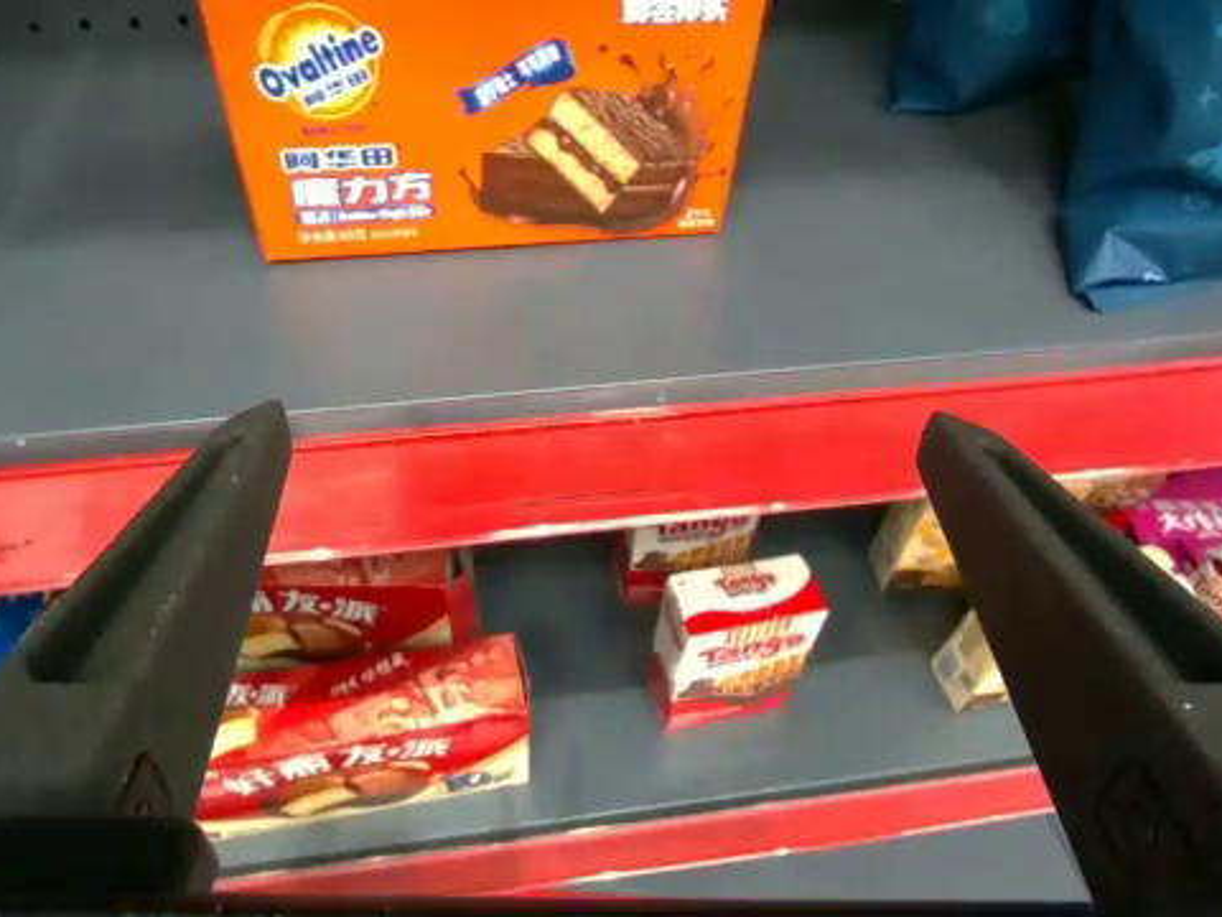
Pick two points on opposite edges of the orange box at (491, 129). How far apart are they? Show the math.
Real size: about 17.4 cm
Opposite edges: (230, 129), (739, 129)
Size in the image = 739 - 230 = 509 px
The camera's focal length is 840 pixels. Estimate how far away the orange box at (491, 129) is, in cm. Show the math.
Depth = focal length * real size / size in the image = 840 * 17.4 / 509 = 28.7 cm
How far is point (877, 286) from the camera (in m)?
0.305
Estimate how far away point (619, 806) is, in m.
0.579
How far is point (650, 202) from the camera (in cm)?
31.2
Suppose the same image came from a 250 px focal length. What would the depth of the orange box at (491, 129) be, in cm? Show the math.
Depth = focal length * real size / size in the image = 250 * 17.4 / 509 = 8.5 cm
